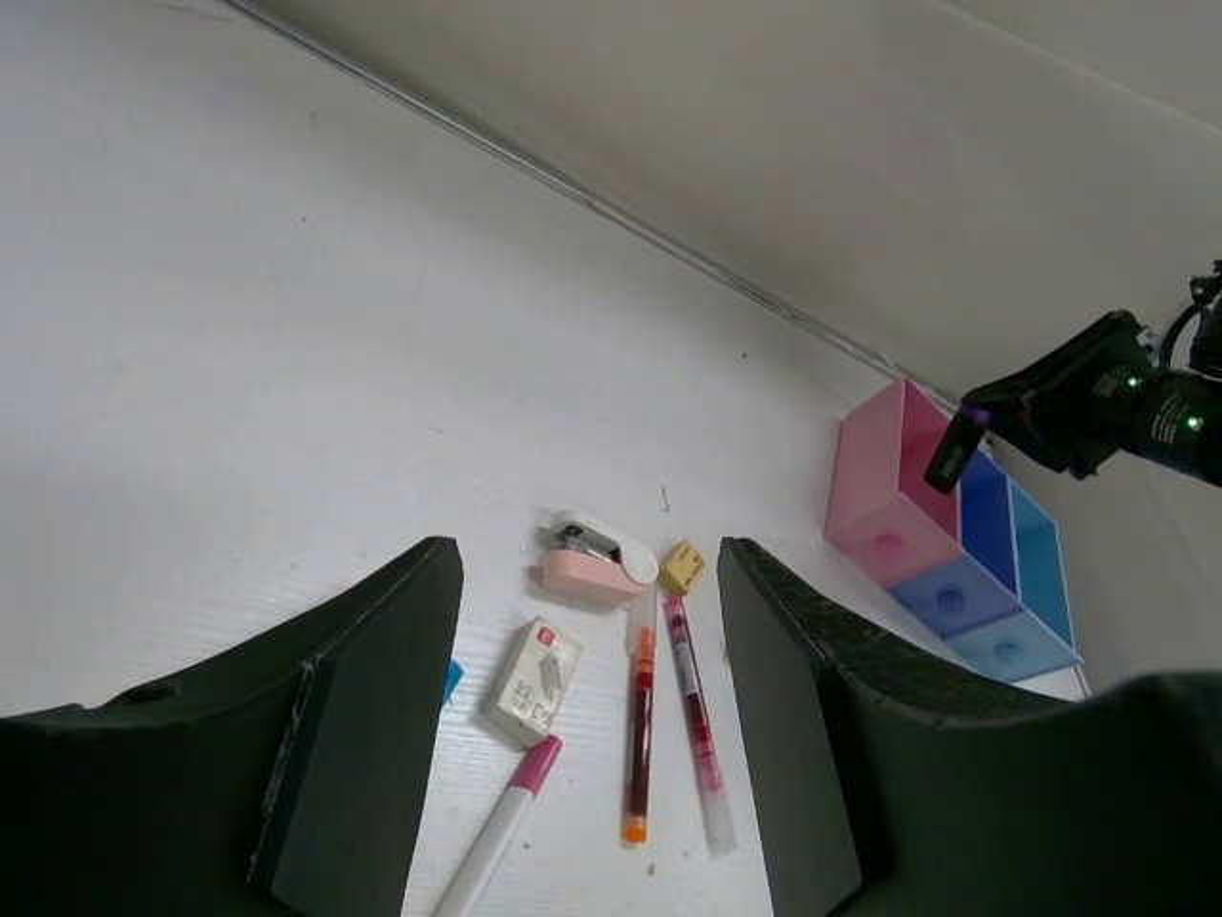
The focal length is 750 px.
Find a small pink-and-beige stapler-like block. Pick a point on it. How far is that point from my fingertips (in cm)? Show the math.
Where the fingertips would meet: pixel (586, 551), depth ~ 14.9 cm
Small pink-and-beige stapler-like block: pixel (596, 564), depth ~ 40.2 cm
Ahead = object depth - fingertip depth = 40.2 - 14.9 = 25.3 cm
Right of the fingertips ~ -0.5 cm
Down from the fingertips ~ 3.5 cm
Total distance = sqrt(ahead**2 + right**2 + down**2) = sqrt(25.3**2 + (-0.5)**2 + 3.5**2) = 25.5 cm
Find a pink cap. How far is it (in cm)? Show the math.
Position in the image: (531, 772)
Edge pixels: (524, 788), (550, 735)
Size in pixels = sqrt((550 - 524)**2 + (788 - 735)**2) = 59 px
True size ~ 2.6 cm
Depth = focal length * true size / size in pixels = 750 * 2.6 / 59 = 33.1 cm
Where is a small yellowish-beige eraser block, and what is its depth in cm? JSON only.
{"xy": [680, 572], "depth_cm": 45.5}
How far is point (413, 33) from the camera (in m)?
0.55
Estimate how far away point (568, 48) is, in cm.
55.6
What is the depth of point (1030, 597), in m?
0.67
